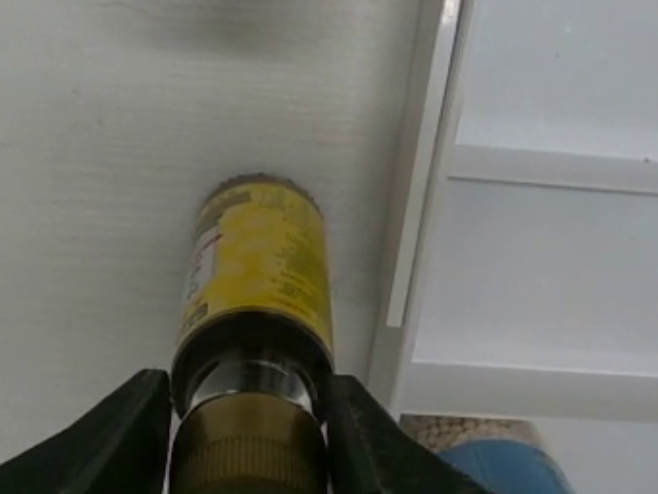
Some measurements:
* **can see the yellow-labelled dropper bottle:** Yes.
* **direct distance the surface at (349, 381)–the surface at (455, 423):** 4.9in.
